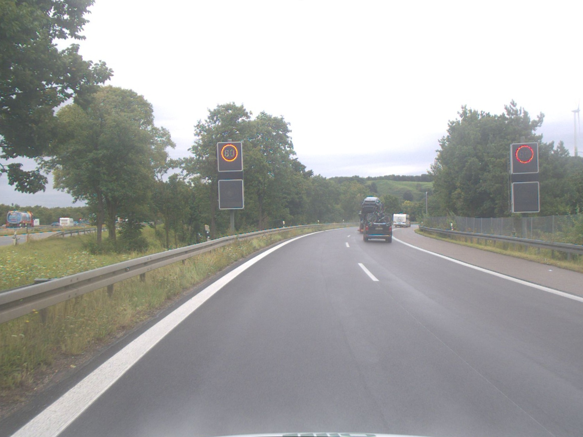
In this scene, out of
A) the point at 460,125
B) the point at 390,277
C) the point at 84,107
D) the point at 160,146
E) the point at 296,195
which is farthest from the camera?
the point at 296,195

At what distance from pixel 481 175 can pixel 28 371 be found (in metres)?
48.3

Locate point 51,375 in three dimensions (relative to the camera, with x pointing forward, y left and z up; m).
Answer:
(5.67, 2.30, -1.43)

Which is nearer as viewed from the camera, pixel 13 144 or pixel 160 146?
pixel 13 144

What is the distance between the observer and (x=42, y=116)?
33.2 feet

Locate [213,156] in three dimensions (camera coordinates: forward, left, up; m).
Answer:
(36.63, 4.87, 3.71)

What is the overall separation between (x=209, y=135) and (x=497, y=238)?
18.5 m

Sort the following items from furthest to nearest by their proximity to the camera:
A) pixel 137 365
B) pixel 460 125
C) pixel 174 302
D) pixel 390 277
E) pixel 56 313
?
pixel 460 125
pixel 390 277
pixel 174 302
pixel 56 313
pixel 137 365

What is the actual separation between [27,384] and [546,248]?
2495 cm

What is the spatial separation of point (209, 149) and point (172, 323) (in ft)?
96.4

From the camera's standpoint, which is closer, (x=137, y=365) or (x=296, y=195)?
(x=137, y=365)

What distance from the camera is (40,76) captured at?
9.70 m

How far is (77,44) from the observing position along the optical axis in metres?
9.78

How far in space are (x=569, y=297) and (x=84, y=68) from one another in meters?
10.3

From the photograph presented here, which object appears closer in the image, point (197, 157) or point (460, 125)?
point (197, 157)

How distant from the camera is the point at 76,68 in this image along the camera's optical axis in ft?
31.0

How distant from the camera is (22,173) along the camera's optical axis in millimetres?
11280

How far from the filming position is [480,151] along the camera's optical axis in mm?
53185

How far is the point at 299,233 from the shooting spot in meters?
51.6

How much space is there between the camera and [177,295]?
37.2ft

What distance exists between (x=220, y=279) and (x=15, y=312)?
8274 mm

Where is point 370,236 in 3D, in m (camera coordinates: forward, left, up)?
(39.29, -5.27, -1.16)

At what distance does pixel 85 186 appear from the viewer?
34.6 meters
